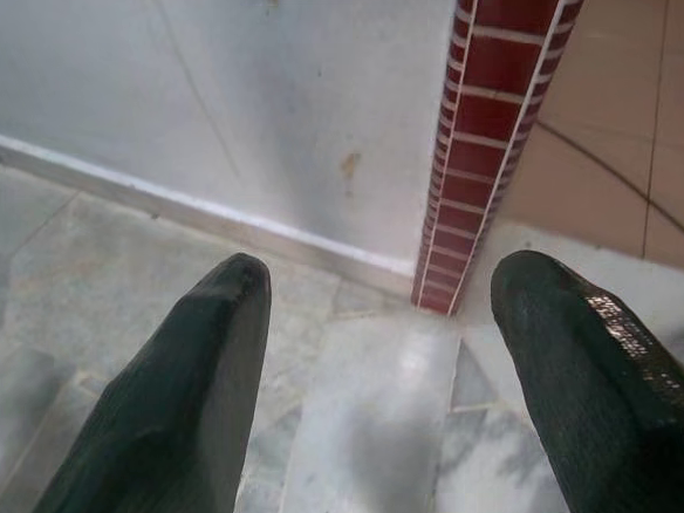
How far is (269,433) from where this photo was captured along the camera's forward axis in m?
0.720

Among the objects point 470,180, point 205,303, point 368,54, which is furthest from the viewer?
point 470,180

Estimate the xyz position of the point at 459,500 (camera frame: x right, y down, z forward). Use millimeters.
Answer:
(164, 339, 665)

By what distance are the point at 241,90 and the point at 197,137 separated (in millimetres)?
156

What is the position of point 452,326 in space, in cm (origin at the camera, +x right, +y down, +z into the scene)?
(18.1, 11.4, 77.7)

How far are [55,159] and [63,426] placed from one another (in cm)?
48.7

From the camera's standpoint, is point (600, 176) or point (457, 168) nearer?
point (457, 168)

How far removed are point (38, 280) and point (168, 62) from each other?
1.870 ft

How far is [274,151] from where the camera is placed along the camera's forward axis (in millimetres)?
596

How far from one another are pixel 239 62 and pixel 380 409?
0.520m

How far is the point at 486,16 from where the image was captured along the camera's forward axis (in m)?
0.300

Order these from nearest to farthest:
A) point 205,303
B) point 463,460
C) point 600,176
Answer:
point 205,303, point 463,460, point 600,176

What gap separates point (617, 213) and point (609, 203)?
25 millimetres

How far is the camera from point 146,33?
497mm

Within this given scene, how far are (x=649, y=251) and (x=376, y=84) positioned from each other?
665 mm

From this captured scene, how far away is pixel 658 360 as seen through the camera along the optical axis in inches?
2.43

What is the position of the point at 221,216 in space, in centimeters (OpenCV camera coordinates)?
(-20.3, -6.9, 81.3)

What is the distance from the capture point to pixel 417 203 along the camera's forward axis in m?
0.567

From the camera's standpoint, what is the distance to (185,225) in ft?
2.951

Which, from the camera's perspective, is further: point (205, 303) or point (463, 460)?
point (463, 460)

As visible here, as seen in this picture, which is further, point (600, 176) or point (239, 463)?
point (600, 176)

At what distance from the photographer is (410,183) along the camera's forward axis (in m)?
0.538

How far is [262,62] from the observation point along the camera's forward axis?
18.30 inches
